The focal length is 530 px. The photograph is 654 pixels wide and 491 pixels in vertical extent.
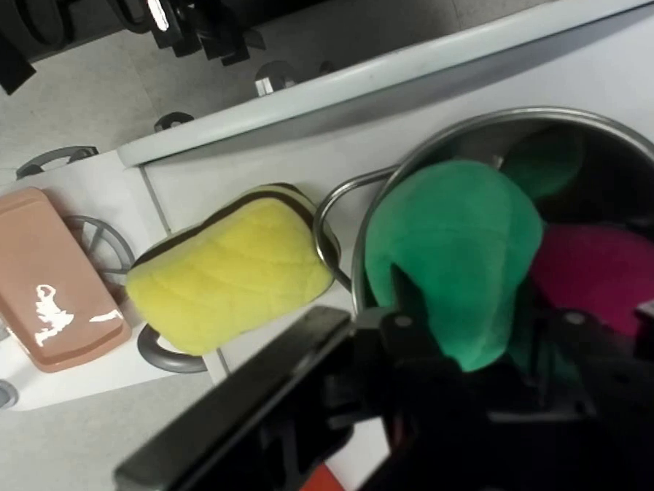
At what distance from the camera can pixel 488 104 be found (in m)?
0.213

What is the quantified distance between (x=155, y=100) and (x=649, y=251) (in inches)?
40.73

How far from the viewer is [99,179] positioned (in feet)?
2.149

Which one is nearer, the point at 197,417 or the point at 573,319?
the point at 197,417

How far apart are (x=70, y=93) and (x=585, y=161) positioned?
111.5cm

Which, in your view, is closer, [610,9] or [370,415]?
[370,415]

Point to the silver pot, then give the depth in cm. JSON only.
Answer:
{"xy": [631, 171], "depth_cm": 17.6}

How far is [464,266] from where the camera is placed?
0.460 feet

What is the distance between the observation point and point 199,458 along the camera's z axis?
79 millimetres

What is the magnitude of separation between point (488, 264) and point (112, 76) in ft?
3.566

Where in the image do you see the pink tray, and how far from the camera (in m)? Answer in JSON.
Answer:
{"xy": [19, 250], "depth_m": 0.669}

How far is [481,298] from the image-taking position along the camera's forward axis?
13.5 centimetres

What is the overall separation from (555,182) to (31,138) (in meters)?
1.174

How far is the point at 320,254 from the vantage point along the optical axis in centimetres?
20.2

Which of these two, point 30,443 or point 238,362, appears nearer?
point 238,362

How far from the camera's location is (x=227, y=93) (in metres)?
1.041

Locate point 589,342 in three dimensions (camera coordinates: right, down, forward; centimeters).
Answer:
(5.8, 2.1, 11.3)

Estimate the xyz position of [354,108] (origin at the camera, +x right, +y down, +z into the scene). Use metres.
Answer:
(0.012, -0.057, 0.221)

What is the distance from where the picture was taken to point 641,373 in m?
0.098
